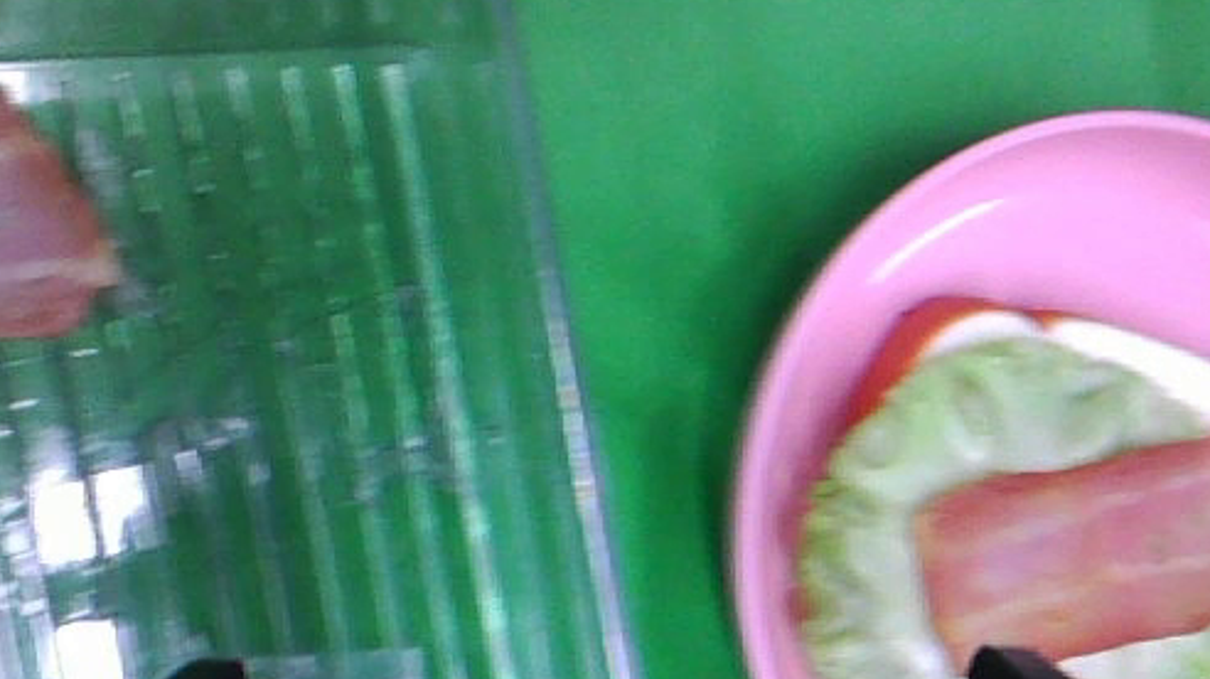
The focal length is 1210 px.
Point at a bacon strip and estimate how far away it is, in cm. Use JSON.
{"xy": [1154, 542], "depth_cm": 28.0}
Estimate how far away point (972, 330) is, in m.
0.279
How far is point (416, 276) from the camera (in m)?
0.263
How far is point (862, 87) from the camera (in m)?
0.296
